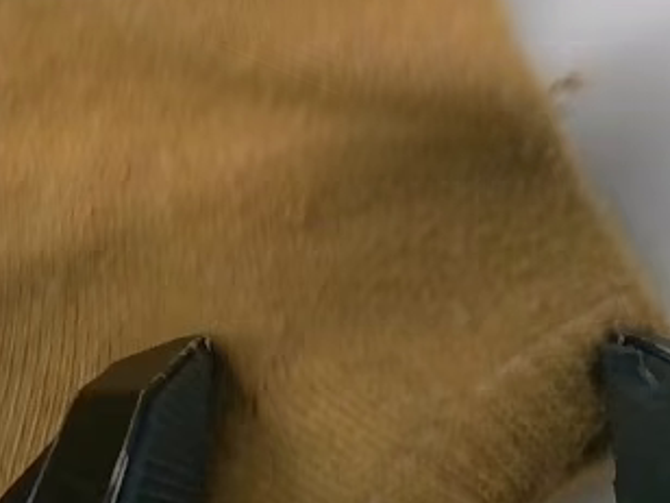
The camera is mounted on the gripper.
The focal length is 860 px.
point (303, 20) distance from viewpoint (mm): 108
point (35, 77) distance from viewpoint (mm): 111
point (53, 112) distance from viewpoint (mm): 110
point (416, 175) distance from viewpoint (mm): 103
point (170, 214) distance from viewpoint (mm): 105
point (142, 81) distance from viewpoint (mm): 109
